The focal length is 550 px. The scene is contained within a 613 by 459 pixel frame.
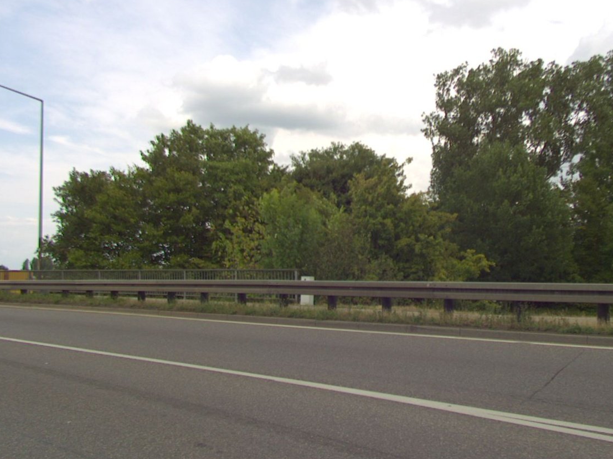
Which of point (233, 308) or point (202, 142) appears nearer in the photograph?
point (233, 308)

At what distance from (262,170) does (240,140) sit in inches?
106

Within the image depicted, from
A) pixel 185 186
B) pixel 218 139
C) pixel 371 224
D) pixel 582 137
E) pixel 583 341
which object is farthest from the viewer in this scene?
pixel 582 137

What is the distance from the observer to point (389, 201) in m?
20.2

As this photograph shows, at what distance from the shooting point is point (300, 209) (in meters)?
17.2

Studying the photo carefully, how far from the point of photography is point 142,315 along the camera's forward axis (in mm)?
12126

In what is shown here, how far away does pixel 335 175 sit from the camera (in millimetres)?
31496

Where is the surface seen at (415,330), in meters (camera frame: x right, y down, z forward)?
(1.80, 1.62, 8.91)

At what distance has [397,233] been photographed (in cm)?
1959

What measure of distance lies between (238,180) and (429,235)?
12.0 metres

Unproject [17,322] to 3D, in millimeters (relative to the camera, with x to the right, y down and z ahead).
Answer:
(-5712, 1804, 11338)

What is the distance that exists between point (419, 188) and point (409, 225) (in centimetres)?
175

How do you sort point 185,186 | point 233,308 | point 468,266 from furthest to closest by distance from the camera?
point 185,186, point 468,266, point 233,308

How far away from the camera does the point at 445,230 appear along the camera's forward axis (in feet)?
67.1

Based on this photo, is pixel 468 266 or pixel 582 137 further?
pixel 582 137

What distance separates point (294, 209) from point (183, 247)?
1314 centimetres

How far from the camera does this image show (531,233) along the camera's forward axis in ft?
125

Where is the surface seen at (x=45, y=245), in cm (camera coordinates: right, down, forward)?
(-1254, 80, 2763)

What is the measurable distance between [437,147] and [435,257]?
4141 centimetres

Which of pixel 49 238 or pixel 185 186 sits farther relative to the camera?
pixel 49 238

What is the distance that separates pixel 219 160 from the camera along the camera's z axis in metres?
27.1

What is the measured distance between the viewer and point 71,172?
96.7 feet

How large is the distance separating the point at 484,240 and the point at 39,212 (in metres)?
28.9
